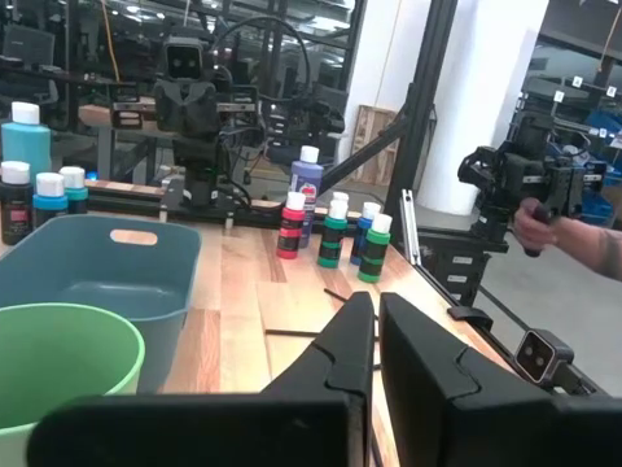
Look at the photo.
| camera range to the spot at pixel x=404, y=142 | 774 millimetres |
| farther object (the spot at pixel x=73, y=280 | the spot at pixel x=517, y=283) | the spot at pixel x=517, y=283 |
| the spot at pixel x=481, y=87 z-depth | 3428 millimetres |
| the spot at pixel x=485, y=227-the spot at pixel x=617, y=53 closer to camera | the spot at pixel x=485, y=227 |
| sensor-to-spot at pixel x=9, y=401 distance | 221 millimetres |
